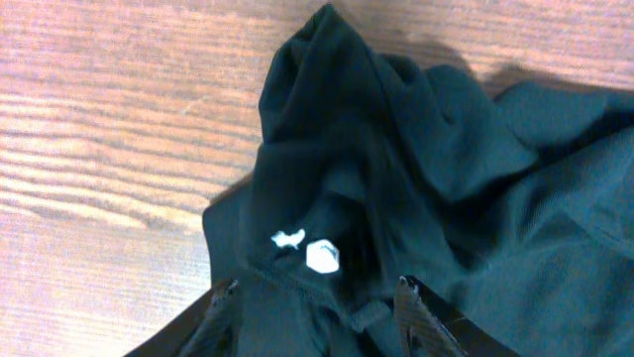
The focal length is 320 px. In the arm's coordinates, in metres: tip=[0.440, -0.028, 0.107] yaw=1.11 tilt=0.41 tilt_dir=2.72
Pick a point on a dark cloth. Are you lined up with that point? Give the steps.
Dark cloth: pixel (463, 188)
Going straight down, the gripper lands at: (321, 230)
Offset right in the picture ≈ 0.086 m
Offset up in the picture ≈ 0.024 m
Picture right, in the arm's axes = (cos(yaw), sin(yaw)) = (cos(1.11), sin(1.11)) = (0.445, 0.896)
Picture up, in the arm's axes = (-sin(yaw), cos(yaw)) = (-0.896, 0.445)
Move = offset right * picture right + offset up * picture up = 0.086 * (0.445, 0.896) + 0.024 * (-0.896, 0.445) = (0.017, 0.088) m
Target = tip + move = (0.440, -0.028) + (0.017, 0.088) = (0.457, 0.060) m
Length of the move = sqrt(0.017^2 + 0.088^2) = 0.090 m
Lined up (within 0.02 m)? 0.090 >= 0.02, so no
